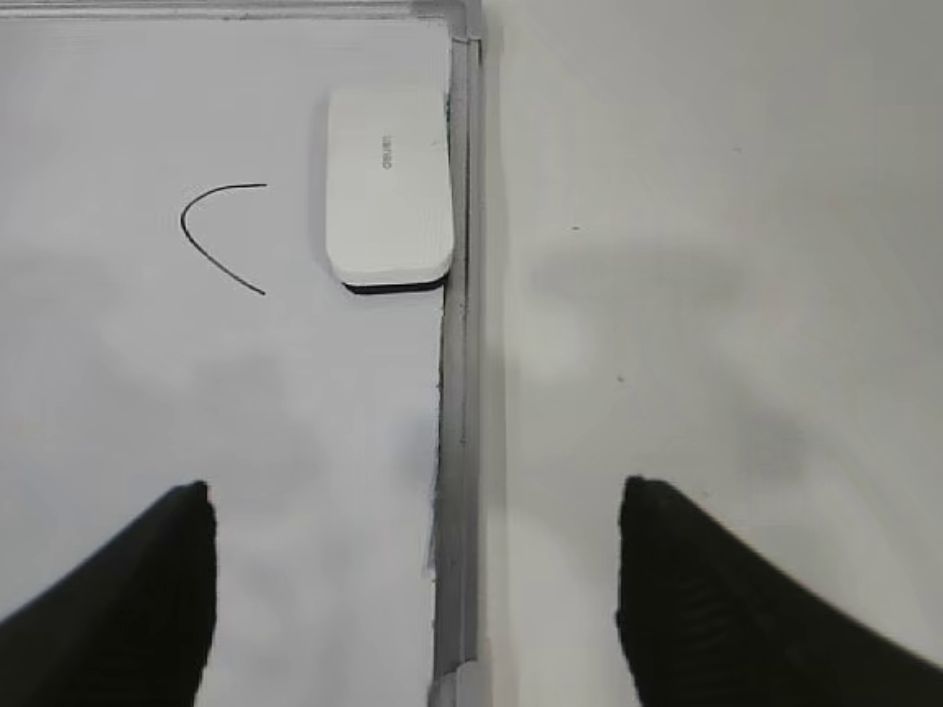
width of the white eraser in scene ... 6cm
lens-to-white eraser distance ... 41cm
